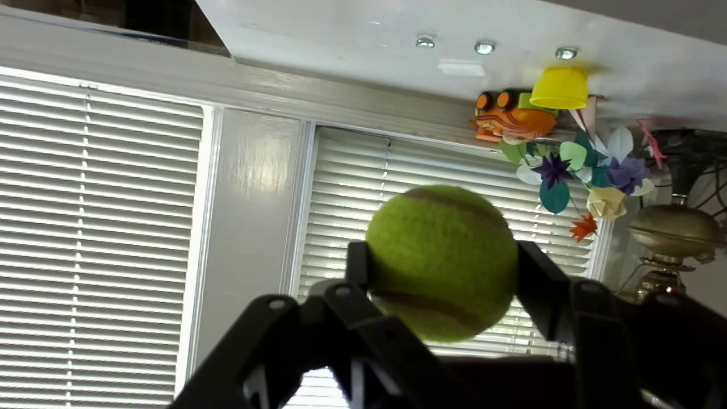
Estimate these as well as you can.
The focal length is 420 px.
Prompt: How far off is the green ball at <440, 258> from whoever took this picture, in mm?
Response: Approximately 141 mm.

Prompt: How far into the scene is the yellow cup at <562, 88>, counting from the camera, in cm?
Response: Maybe 44.3 cm.

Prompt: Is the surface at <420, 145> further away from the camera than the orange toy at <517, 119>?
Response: Yes.

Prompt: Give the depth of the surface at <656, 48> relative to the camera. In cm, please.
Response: The camera is 35.2 cm from the surface at <656, 48>.

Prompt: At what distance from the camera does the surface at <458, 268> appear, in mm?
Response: Close to 140 mm.

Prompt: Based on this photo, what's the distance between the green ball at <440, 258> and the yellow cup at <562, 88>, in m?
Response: Approximately 0.381 m.

